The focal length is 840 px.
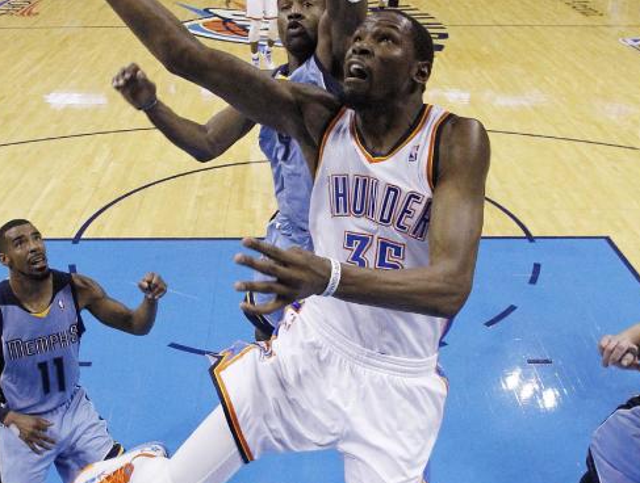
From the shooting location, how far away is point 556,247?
673cm

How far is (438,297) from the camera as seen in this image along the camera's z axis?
6.82ft

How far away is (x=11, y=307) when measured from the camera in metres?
3.30

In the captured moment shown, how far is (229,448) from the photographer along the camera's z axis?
2636 mm

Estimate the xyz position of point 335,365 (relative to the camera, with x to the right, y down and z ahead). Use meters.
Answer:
(0.05, 0.40, 2.65)

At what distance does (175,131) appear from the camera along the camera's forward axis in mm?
3120

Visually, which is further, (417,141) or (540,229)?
(540,229)

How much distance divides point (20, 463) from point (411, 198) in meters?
1.91

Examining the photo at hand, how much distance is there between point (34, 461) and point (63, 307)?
605 mm

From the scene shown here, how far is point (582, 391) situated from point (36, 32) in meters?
12.3

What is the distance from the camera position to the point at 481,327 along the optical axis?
558 centimetres

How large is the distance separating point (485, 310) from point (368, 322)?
11.1ft

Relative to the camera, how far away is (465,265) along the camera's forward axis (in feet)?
7.09

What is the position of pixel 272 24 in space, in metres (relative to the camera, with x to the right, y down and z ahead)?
(-0.72, -3.41, 13.68)

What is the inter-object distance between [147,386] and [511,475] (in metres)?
2.17

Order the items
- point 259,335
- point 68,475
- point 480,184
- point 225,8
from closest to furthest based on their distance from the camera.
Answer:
point 480,184, point 68,475, point 259,335, point 225,8

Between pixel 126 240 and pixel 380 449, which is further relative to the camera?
pixel 126 240

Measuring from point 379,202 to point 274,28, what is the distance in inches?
461

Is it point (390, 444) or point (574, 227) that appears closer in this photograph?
point (390, 444)

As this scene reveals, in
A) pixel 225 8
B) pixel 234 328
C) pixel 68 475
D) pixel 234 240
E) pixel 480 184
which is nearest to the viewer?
pixel 480 184

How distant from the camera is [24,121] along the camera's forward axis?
32.8ft

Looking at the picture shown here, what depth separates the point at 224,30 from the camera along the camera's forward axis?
14178mm

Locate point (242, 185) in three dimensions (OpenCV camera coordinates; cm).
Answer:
(-73, -52, 816)
